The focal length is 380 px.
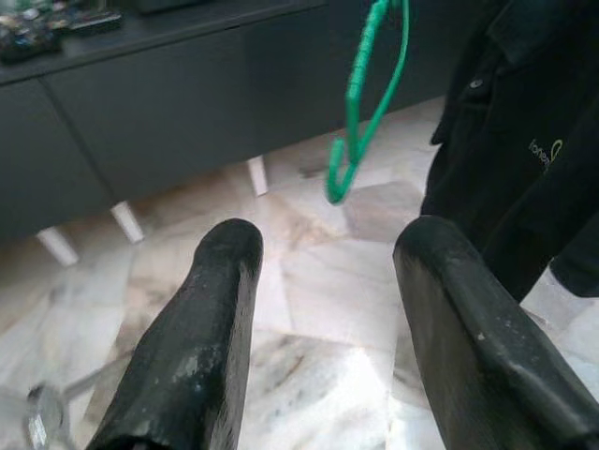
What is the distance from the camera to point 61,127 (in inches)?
27.81

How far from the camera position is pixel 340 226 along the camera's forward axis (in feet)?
3.465

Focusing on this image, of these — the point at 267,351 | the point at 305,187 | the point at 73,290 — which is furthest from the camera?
the point at 305,187

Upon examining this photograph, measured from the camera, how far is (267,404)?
73.9cm

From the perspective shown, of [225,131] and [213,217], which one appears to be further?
[213,217]

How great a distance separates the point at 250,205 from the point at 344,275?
0.385 metres

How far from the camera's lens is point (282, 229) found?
106.9cm

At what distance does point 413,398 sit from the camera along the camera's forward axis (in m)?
0.727

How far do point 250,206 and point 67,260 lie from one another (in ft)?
1.701

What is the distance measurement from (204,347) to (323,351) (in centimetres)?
79.1

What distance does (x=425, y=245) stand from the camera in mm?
87

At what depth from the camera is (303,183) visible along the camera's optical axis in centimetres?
120.3

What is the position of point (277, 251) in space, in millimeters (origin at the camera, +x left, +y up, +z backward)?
(69, -63, -1010)

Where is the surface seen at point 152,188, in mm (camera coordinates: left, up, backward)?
(356, 92, -879)

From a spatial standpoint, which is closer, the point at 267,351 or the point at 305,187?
the point at 267,351

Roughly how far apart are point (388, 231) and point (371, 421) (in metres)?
0.490

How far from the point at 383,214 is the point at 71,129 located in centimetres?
77.7

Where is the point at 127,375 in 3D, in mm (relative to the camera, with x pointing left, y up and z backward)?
(29, -24, -61)

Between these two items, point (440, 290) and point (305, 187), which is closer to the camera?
point (440, 290)

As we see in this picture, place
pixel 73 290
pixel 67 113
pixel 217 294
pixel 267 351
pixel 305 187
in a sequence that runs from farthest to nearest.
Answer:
pixel 305 187 > pixel 73 290 > pixel 267 351 > pixel 67 113 > pixel 217 294

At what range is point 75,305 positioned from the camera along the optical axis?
0.936m

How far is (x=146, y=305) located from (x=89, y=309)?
0.478 ft

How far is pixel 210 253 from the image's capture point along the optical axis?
80 millimetres
